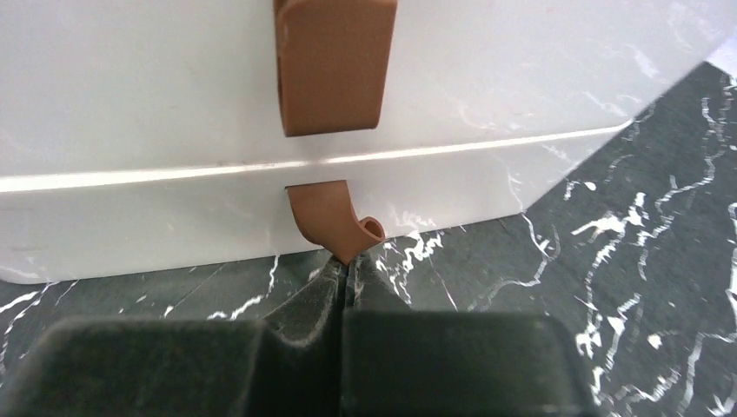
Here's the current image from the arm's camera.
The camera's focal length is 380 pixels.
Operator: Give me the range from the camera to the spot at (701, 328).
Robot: 19.7 cm.
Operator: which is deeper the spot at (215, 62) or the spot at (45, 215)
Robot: The spot at (45, 215).
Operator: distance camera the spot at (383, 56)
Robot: 7.8 cm.
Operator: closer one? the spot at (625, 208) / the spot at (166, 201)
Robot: The spot at (166, 201).
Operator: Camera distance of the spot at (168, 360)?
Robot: 3.1 cm.
